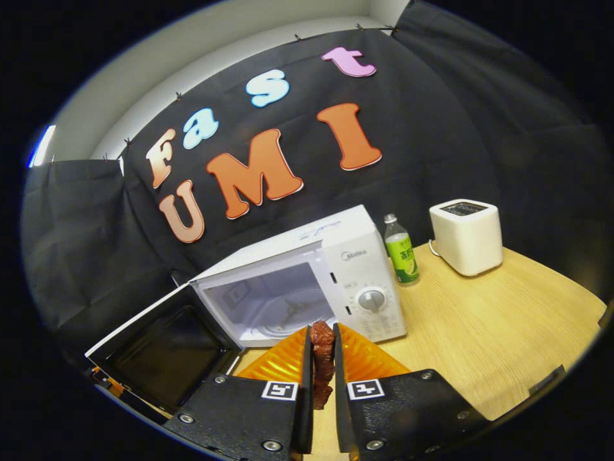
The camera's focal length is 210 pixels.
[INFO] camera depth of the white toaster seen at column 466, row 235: 13 in
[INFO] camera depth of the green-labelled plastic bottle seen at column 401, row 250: 18 in
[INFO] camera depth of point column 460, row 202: 18 in
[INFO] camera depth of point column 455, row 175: 23 in
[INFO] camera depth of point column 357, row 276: 11 in
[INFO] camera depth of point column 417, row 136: 23 in
